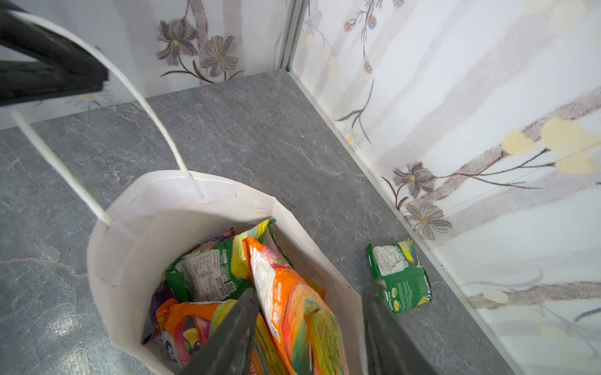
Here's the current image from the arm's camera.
If a box is put right beside the topmost orange packet seen at x=293, y=302 on its left-hand side in the picture, is it horizontally closer to the green packet seen at x=398, y=276 than the topmost orange packet seen at x=293, y=302 is?
Answer: no
To guard the topmost orange packet seen at x=293, y=302 against a sideways collision with the green packet seen at x=398, y=276, on which side of the topmost orange packet seen at x=293, y=302 should a bumper go, right or left?
Answer: right
